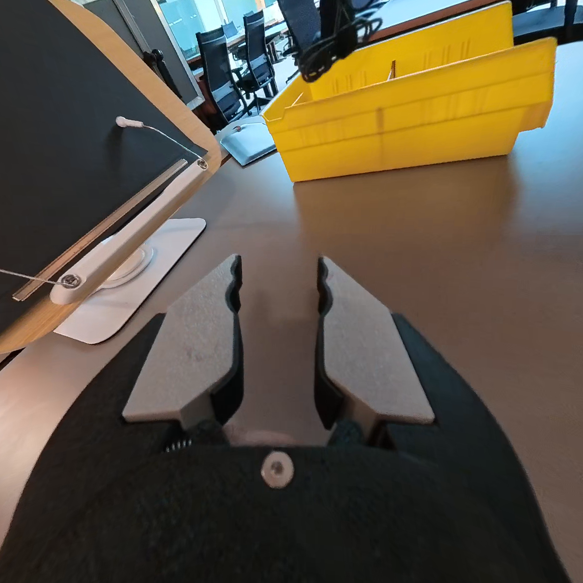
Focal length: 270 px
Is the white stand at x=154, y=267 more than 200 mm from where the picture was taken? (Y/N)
Y
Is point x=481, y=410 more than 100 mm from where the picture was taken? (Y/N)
N
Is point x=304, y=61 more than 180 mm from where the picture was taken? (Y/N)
Y
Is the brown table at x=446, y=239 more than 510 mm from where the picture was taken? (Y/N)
N
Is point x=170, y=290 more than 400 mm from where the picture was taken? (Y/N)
N
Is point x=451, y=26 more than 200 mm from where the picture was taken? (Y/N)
Y
